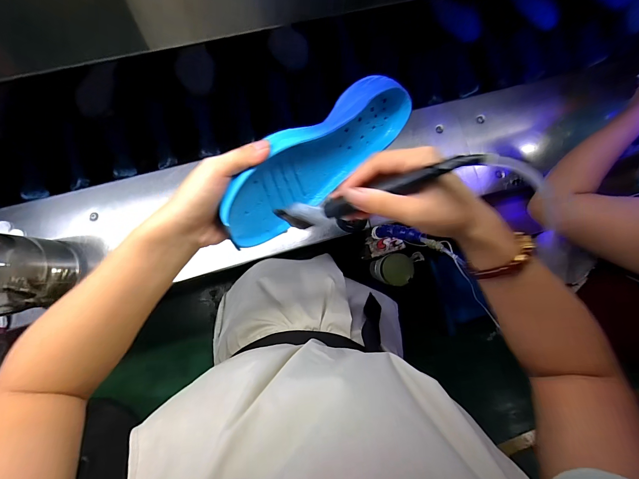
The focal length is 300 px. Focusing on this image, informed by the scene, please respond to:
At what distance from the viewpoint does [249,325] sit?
40.4cm

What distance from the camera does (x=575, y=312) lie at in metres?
0.259

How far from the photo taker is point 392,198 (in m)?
0.227

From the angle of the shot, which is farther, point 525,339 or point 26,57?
point 26,57

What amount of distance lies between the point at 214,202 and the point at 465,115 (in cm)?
71.2

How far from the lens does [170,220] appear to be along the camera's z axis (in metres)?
0.244

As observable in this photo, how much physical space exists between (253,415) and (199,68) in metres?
0.626

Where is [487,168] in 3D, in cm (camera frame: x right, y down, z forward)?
(40.9, -17.2, 72.8)

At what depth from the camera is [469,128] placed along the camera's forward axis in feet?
2.405

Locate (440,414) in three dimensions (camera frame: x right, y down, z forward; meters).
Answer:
(0.084, 0.122, 0.208)

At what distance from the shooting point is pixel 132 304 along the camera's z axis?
0.858 ft

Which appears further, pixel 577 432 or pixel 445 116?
pixel 445 116

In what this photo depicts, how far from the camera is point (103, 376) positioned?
0.920ft

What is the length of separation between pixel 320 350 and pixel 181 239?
0.162 m

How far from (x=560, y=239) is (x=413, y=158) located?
0.690 m

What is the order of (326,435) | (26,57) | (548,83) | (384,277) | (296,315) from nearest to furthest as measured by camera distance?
1. (326,435)
2. (296,315)
3. (26,57)
4. (384,277)
5. (548,83)

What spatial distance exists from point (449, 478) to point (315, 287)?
0.303 metres

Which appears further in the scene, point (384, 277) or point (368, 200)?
point (384, 277)

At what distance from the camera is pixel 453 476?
0.514ft

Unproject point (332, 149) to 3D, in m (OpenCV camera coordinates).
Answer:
(0.015, -0.102, 0.342)

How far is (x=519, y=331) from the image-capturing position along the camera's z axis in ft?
0.942

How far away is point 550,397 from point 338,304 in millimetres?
238

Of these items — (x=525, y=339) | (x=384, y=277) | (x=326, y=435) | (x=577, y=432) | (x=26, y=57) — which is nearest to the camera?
(x=326, y=435)
